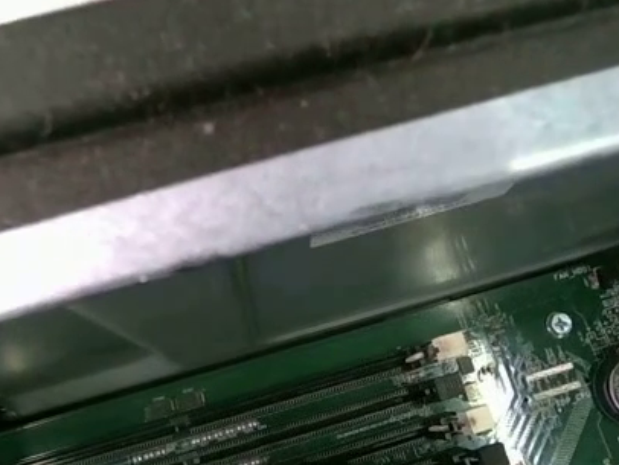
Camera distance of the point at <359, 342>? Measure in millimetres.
About 182mm
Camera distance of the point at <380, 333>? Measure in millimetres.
About 183mm
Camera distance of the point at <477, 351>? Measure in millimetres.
About 184mm
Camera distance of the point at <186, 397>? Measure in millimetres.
About 174mm
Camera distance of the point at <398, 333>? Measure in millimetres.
About 183mm
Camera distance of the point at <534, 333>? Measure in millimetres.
About 187mm
